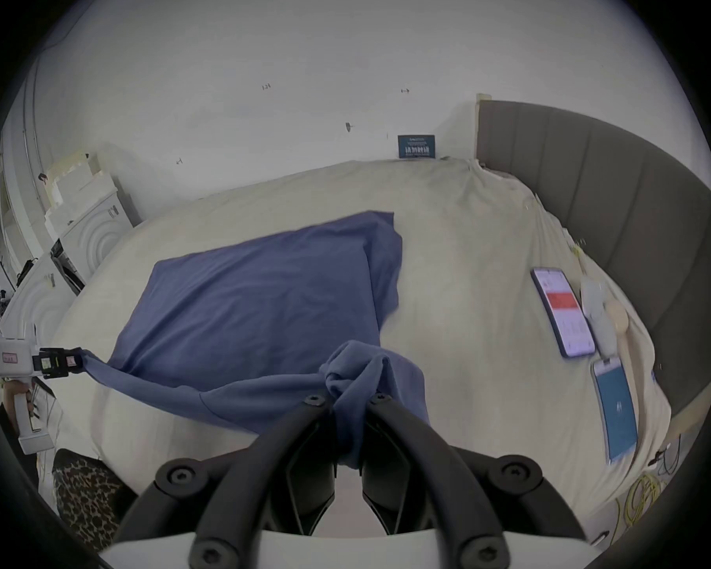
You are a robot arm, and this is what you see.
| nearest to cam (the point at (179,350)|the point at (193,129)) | The point at (179,350). |
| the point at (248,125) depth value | 817 mm. |
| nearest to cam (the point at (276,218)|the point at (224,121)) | The point at (276,218). |
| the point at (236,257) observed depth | 435 mm. |
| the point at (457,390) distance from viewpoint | 216 mm. |
